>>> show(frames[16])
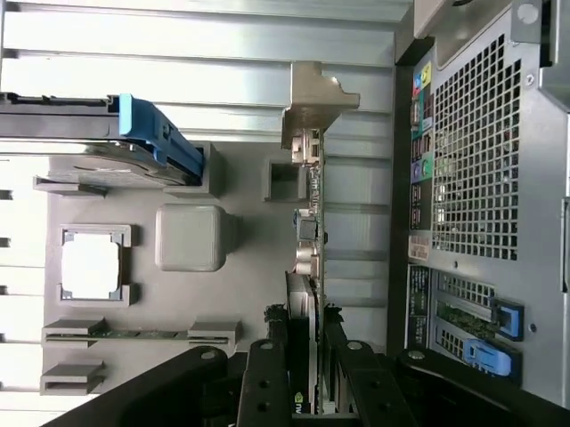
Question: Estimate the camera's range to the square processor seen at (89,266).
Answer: around 27 cm

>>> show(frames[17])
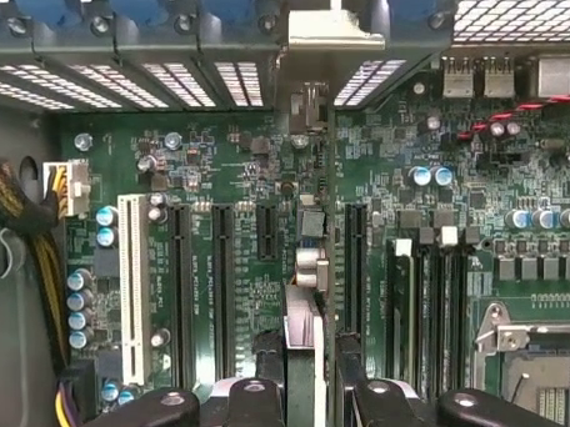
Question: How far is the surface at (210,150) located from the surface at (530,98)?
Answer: around 14 cm

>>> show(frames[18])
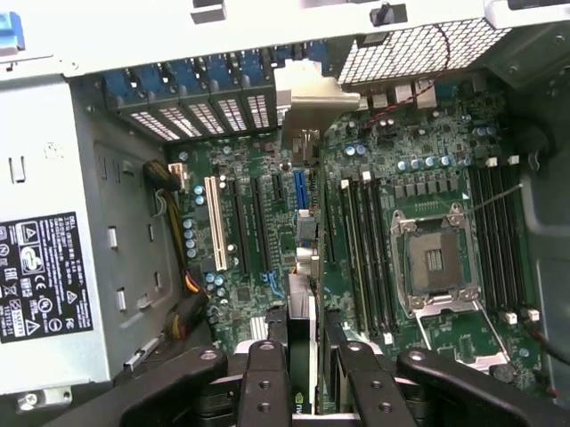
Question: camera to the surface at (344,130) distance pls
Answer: around 33 cm

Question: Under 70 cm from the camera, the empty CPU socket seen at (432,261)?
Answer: yes

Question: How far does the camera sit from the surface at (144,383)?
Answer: around 9 cm

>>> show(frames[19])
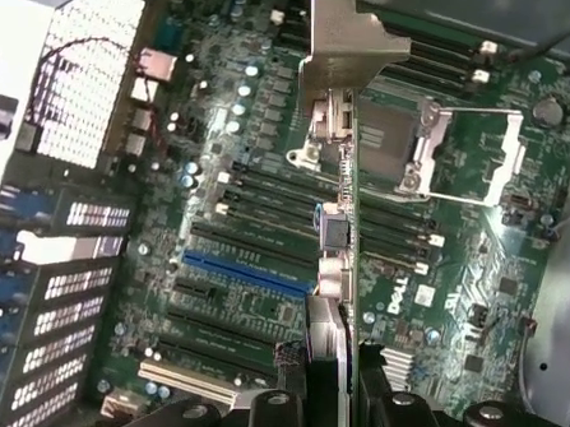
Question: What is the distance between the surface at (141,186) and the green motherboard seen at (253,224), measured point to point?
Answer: around 8 cm

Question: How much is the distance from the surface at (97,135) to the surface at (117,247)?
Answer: around 8 cm

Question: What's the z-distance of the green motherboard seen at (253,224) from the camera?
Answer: around 35 cm

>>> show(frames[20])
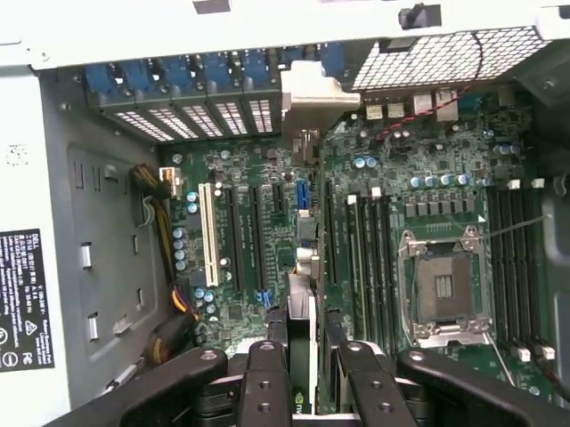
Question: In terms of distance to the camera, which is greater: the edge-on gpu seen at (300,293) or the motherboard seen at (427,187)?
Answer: the motherboard

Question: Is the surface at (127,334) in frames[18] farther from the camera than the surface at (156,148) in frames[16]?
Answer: yes

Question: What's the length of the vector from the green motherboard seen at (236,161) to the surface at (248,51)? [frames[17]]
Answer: around 11 cm

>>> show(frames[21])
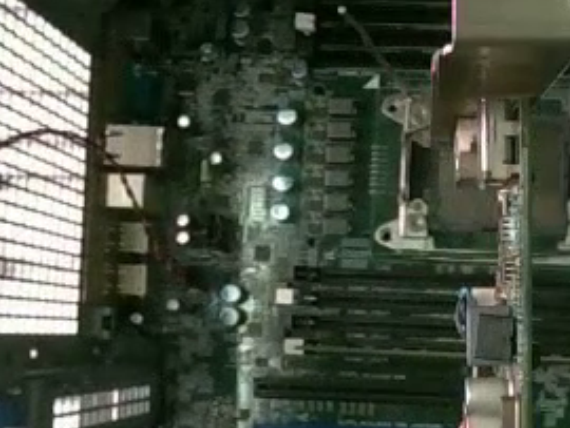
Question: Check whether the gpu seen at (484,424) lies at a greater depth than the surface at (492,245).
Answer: no

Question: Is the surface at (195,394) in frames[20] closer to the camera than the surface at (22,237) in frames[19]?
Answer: yes

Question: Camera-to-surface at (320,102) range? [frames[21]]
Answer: around 37 cm

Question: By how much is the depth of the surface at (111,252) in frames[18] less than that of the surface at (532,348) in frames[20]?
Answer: 8 cm

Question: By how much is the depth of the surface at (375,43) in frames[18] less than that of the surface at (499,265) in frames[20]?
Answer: 10 cm

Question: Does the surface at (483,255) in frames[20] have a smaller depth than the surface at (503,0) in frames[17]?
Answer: no

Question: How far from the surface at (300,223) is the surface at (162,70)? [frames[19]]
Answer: around 14 cm

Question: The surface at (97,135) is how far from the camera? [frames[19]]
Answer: around 31 cm

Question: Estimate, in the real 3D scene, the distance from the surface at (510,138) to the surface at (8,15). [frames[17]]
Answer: around 20 cm

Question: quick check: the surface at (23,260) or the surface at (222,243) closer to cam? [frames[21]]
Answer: the surface at (23,260)

